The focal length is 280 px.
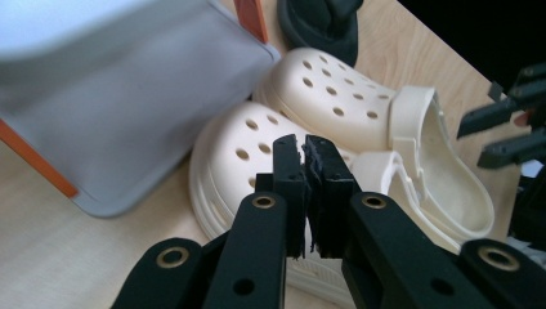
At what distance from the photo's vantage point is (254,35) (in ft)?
1.023

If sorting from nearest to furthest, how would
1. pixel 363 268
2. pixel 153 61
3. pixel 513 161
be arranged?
1. pixel 363 268
2. pixel 513 161
3. pixel 153 61

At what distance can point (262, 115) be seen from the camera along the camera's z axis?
0.208m

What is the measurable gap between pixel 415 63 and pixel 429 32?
103 mm

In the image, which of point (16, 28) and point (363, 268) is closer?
point (363, 268)

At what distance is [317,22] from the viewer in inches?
13.37

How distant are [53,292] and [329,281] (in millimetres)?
186

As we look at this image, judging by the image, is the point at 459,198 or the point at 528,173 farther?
the point at 528,173

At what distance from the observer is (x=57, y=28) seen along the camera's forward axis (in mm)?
148

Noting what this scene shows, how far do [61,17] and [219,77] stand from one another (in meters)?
0.143

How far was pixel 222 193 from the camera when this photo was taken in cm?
18.3

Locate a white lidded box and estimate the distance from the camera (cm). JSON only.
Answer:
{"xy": [129, 97], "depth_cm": 24.1}

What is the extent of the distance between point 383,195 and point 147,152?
0.202 m

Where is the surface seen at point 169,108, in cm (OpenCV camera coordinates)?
(-9.1, -4.0, 24.9)

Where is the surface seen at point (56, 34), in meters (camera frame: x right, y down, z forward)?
(-0.115, -0.064, 0.147)

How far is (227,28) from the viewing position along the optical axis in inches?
12.15

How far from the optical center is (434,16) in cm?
54.6

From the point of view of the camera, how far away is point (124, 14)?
0.165 m
